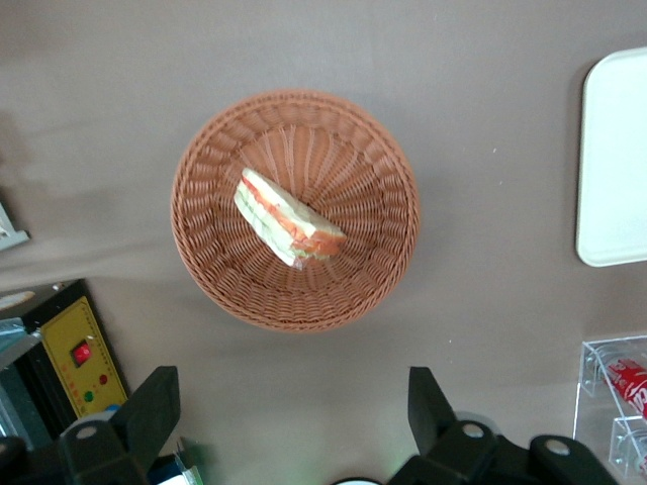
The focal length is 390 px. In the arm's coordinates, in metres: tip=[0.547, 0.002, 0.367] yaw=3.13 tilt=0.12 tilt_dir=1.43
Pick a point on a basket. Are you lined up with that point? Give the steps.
Basket: pixel (315, 143)
Spot straight below the gripper: (316, 232)
Gap right in the picture ≈ -0.002 m
Gap up in the picture ≈ 0.084 m
Picture right, in the arm's axes = (cos(yaw), sin(yaw)) = (cos(3.13), sin(3.13)) = (-1.000, 0.012)
Picture up, in the arm's axes = (-sin(yaw), cos(yaw)) = (-0.012, -1.000)
Move = gap right · picture right + gap up · picture up = -0.002 · (-1.000, 0.012) + 0.084 · (-0.012, -1.000) = (0.001, -0.084) m
Target = tip + move = (0.547, 0.002) + (0.001, -0.084) = (0.548, -0.082) m
Length of the move = √(0.001² + (-0.084)²) = 0.084 m
Lined up (within 0.02 m)? 0.084 ≥ 0.02, so no
